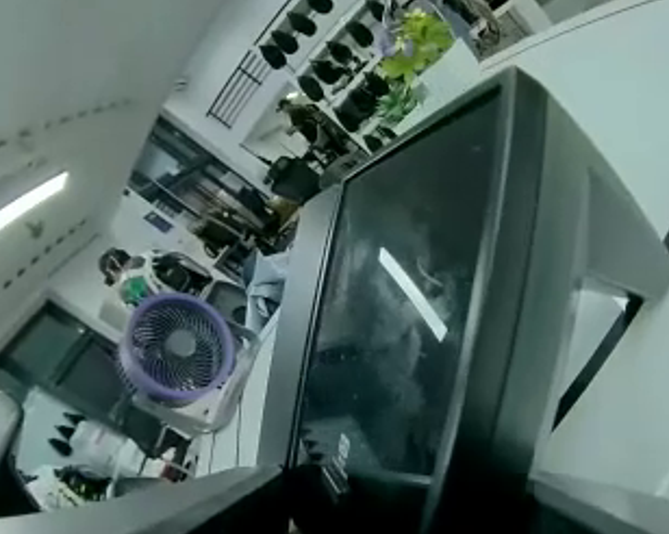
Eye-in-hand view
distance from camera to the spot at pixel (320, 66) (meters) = 2.563
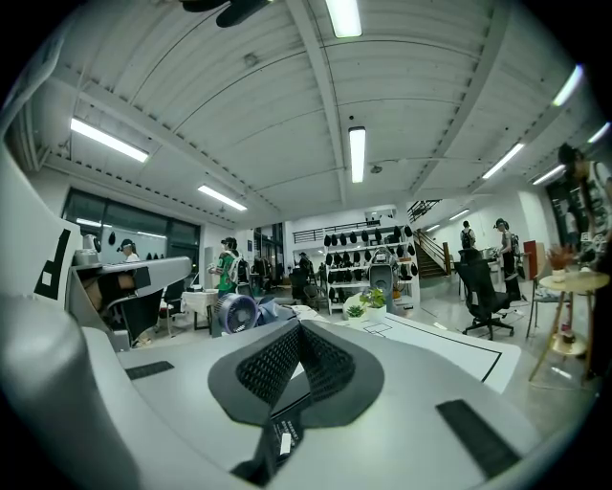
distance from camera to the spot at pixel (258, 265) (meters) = 5.227
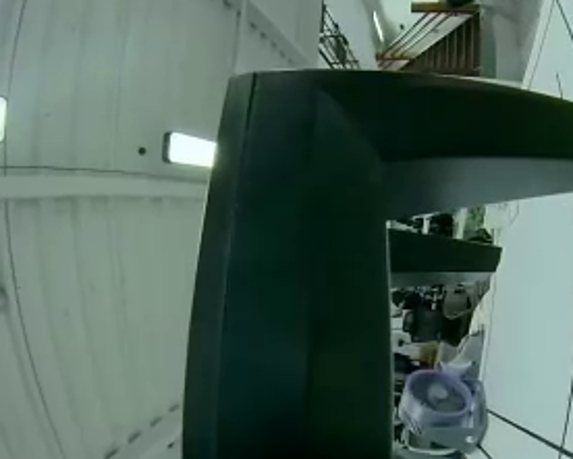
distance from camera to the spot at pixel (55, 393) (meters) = 1.535
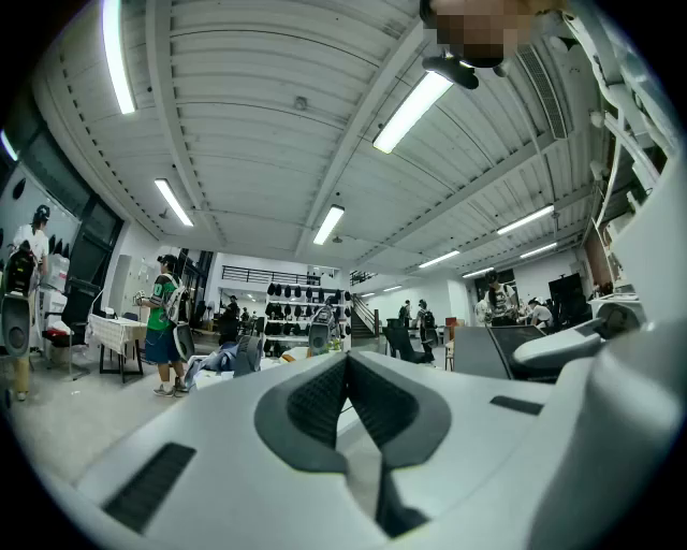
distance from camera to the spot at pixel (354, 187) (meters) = 2.142
